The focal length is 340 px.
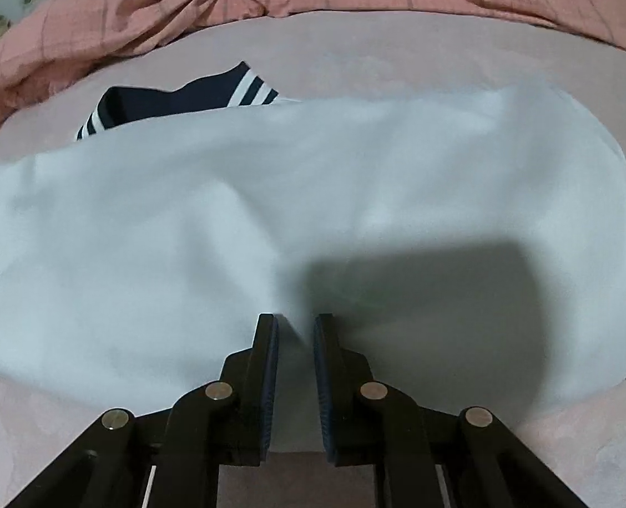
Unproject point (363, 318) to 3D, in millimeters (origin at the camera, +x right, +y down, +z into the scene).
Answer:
(18, 23, 121)

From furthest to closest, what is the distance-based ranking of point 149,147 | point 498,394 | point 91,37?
point 91,37, point 149,147, point 498,394

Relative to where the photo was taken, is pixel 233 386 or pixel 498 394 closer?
pixel 233 386

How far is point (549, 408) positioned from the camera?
3.89 inches

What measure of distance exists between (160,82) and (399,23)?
297 millimetres

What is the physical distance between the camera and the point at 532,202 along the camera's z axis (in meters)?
0.123

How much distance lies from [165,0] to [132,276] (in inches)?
20.66

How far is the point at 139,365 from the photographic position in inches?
4.85

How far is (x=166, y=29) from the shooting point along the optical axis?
1.364 ft

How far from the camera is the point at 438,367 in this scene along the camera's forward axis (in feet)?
0.368

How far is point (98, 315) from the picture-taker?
0.133m

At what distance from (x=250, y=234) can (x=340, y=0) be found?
1.381ft

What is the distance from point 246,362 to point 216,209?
0.074 meters

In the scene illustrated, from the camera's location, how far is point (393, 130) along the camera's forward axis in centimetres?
15.5

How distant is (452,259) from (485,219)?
0.075 feet

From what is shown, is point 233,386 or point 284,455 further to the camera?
point 284,455

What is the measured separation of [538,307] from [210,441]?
12.1 cm

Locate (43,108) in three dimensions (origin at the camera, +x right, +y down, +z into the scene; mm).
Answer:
(-474, -253, 421)

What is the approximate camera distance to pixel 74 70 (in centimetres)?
43.7

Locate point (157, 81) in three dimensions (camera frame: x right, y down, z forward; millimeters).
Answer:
(-183, -204, 338)

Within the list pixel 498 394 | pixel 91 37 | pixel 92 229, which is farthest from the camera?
pixel 91 37

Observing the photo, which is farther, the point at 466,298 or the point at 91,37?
the point at 91,37

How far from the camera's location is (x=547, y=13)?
30.0 centimetres
